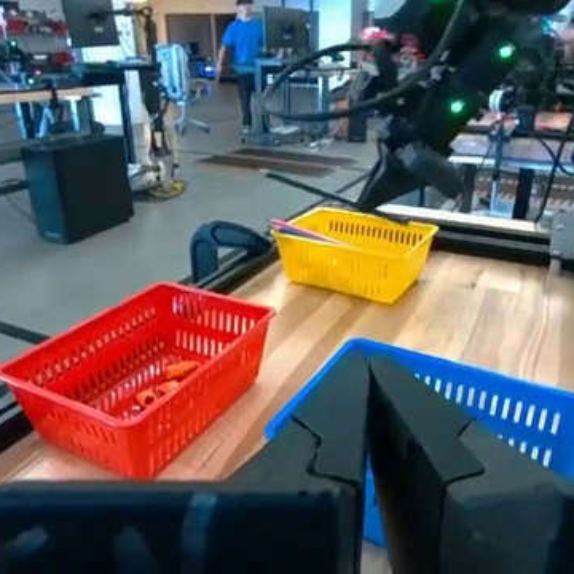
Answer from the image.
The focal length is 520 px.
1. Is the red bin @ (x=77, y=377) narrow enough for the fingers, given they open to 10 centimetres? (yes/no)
no
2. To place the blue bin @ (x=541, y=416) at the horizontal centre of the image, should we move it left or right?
left
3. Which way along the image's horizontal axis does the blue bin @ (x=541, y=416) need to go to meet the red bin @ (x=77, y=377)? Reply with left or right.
left
